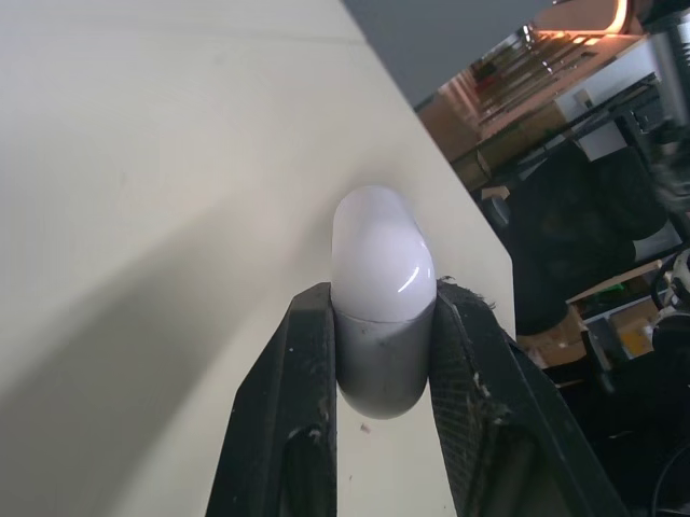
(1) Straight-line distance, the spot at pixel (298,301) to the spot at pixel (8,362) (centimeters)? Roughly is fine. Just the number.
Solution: 10
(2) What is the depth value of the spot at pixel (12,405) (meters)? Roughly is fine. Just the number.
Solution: 0.11
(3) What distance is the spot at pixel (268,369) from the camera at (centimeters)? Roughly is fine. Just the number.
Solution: 7
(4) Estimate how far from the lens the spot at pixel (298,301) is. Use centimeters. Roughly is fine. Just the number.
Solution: 8
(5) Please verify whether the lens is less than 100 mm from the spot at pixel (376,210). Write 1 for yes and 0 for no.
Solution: 1
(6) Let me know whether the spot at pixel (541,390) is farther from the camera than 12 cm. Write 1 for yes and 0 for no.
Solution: 0
